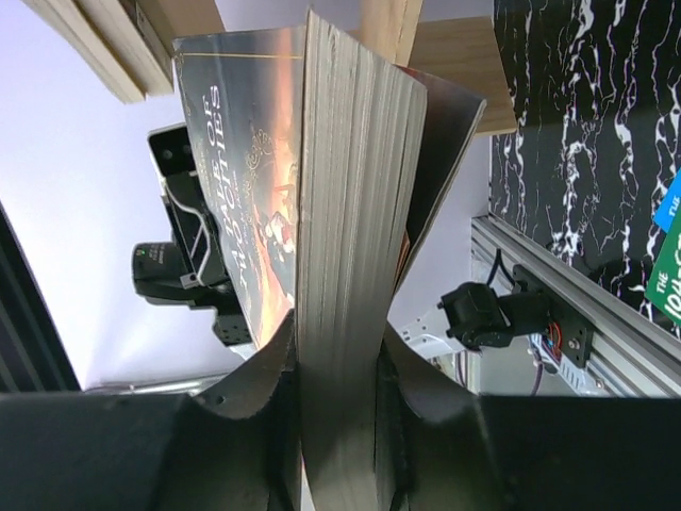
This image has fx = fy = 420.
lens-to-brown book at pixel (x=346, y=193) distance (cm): 9
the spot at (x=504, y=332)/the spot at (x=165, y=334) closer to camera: spot at (x=504, y=332)
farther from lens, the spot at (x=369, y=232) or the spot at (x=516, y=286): spot at (x=516, y=286)
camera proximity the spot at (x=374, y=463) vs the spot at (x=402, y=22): spot at (x=374, y=463)
